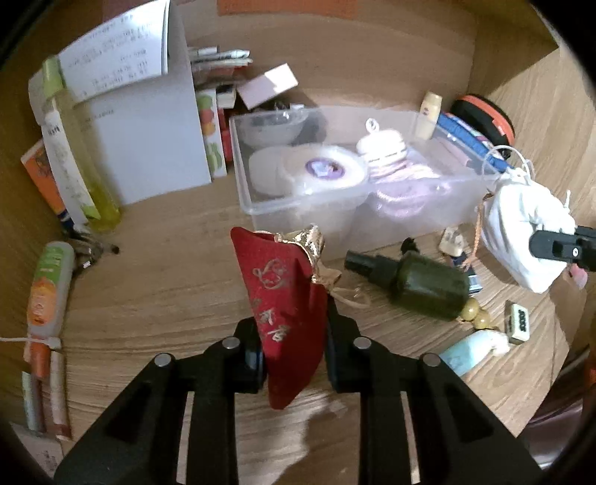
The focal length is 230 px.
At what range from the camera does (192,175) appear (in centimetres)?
24.0

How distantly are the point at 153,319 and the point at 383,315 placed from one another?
17.5 centimetres

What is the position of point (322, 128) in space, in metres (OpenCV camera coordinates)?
(0.030, -0.137, 0.254)

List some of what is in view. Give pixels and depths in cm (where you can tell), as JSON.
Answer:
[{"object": "clear plastic bin", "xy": [358, 179]}, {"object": "light blue tube", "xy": [469, 351], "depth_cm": 11.6}, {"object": "red drawstring pouch", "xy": [283, 299], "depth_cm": 8.5}, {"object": "dark green spray bottle", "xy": [417, 280], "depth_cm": 13.4}]

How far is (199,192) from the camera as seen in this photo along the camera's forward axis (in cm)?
24.4

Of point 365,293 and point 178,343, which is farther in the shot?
point 365,293

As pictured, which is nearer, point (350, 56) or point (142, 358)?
point (142, 358)

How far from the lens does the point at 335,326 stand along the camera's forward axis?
0.09 m

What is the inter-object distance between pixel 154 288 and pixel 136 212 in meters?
0.12

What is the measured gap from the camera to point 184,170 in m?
0.23

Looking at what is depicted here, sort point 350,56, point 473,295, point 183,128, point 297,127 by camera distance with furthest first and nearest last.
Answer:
point 350,56
point 297,127
point 183,128
point 473,295

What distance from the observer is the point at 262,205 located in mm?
118

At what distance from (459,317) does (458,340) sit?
0.02m

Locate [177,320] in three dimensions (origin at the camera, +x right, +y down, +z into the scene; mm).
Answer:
(-90, 59, 146)

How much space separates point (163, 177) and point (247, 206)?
0.18 metres

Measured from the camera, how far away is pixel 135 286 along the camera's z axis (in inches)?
6.31

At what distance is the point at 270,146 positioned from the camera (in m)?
0.26

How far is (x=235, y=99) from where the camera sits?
0.24 meters
